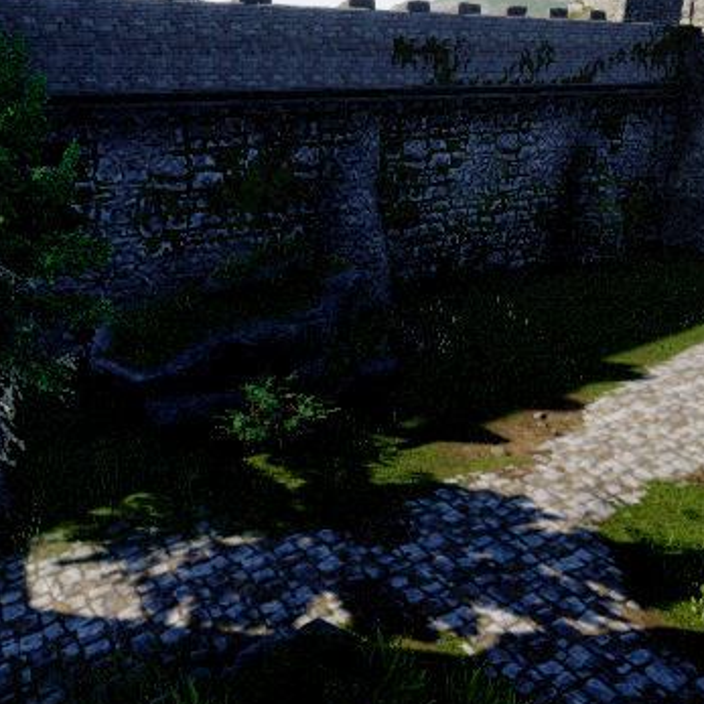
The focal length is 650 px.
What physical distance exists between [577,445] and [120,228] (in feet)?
44.3

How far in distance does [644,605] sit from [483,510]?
2.83 meters

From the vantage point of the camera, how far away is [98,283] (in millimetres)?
18816

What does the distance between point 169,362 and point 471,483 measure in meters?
7.09

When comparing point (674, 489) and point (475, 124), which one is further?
point (475, 124)

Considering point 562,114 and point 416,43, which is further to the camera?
point 562,114

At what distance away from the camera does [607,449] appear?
1571cm

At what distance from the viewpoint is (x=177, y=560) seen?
1112 centimetres

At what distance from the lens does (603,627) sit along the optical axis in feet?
35.7

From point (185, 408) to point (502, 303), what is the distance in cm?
1420

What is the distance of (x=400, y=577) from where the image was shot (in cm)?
1132

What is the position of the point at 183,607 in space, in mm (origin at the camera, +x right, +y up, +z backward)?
(-2671, -3915, -10242)

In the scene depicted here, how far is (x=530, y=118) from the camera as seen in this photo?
27.9m

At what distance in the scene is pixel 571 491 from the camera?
14121mm

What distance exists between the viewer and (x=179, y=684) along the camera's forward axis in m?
9.13

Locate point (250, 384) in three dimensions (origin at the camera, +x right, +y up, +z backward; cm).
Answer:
(-237, -70, -1468)

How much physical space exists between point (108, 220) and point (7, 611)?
38.9 feet

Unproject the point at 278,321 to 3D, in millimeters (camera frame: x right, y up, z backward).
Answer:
(-1931, 805, -16400)

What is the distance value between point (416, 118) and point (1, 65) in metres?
17.5

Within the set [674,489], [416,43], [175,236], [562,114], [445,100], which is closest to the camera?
[674,489]

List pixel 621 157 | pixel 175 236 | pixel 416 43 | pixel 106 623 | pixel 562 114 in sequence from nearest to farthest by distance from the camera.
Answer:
pixel 106 623 < pixel 175 236 < pixel 416 43 < pixel 562 114 < pixel 621 157

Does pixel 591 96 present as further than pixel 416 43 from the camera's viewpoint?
Yes

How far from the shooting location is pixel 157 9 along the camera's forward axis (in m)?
16.6
